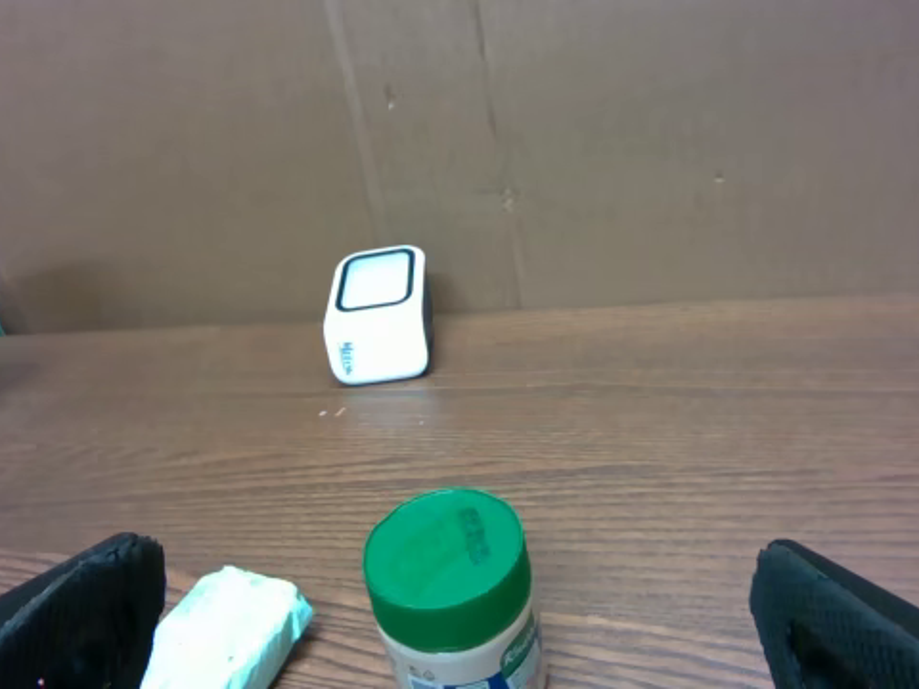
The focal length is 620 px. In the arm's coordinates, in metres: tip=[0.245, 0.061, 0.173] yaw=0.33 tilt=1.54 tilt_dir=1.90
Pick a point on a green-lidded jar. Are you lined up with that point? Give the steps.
Green-lidded jar: at (447, 554)
Spot straight below the gripper: below the picture
Gap right in the picture ~ -0.023 m
Gap up in the picture ~ 0.111 m
Picture right, in the arm's axes = (cos(yaw), sin(yaw)) = (cos(0.33), sin(0.33)) = (0.946, 0.324)
Picture up, in the arm's axes = (-sin(yaw), cos(yaw)) = (-0.324, 0.946)
Move = gap right * picture right + gap up * picture up = -0.023 * (0.946, 0.324) + 0.111 * (-0.324, 0.946) = (-0.058, 0.098) m
Goal = tip + move = (0.245, 0.061) + (-0.058, 0.098) = (0.187, 0.159) m
Length of the move = sqrt((-0.058)**2 + 0.098**2) = 0.114 m
Lined up (within 0.02 m)? 0.114 >= 0.02, so no
